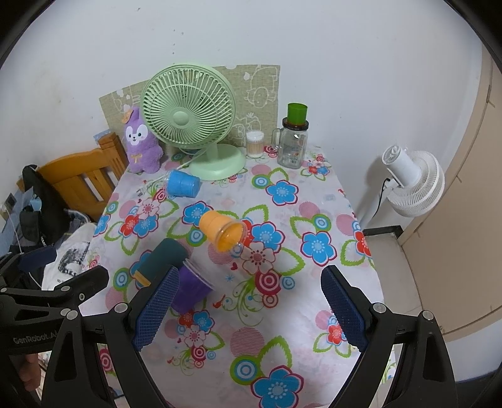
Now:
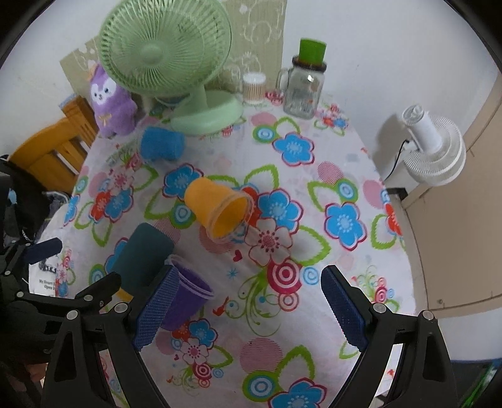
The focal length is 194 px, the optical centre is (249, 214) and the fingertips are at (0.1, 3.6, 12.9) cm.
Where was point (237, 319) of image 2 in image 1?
[230, 311]
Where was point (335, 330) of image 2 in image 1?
[310, 326]
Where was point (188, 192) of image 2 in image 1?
[201, 221]
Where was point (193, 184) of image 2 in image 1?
[205, 215]
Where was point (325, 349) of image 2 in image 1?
[300, 341]
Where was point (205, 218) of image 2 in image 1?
[212, 237]
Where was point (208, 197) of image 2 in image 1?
[215, 223]
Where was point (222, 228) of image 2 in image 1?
[224, 245]
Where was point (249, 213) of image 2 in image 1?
[244, 238]
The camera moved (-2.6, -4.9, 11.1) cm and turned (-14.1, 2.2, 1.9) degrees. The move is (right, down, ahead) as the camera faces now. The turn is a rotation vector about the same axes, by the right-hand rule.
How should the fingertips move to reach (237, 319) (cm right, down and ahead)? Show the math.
In image 1: (230, 311)
Lens distortion: significant, but it mostly cancels in the depth
Without the rotation = (230, 311) rotated by (14.1, -2.2, -1.9) degrees = (227, 258)
Disparity in y = 258 - 319 = -61 px
Pixels from centre = 258 - 214 = 44 px
Depth = (focal length × move down - pixels from centre × move ahead) / disparity = (194 × (-4.9) - 44 × 11.1) / (-61) = (-950.6 - 488.4) / (-61) = -1439 / (-61) = 23.6 cm
Right of the camera ≈ -1.6 cm
Down from the camera ≈ 14.2 cm
From the fingertips = (right, down, depth) - fingertips = (-1.6, 14.2, 23.6) - (0.1, 3.6, 12.9) = (-1.7, 10.6, 10.7) cm
Between the fingers? no
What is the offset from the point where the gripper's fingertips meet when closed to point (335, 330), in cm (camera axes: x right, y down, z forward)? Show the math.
In image 1: (310, 326)
Lens distortion: too large to triangulate
Estimated depth ≈ 22.2 cm
Right of the camera ≈ 12.4 cm
Down from the camera ≈ 16.6 cm
From the fingertips = (right, down, depth) - fingertips = (12.4, 16.6, 22.2) - (0.1, 3.6, 12.9) = (12.3, 13.0, 9.3) cm
Between the fingers? no
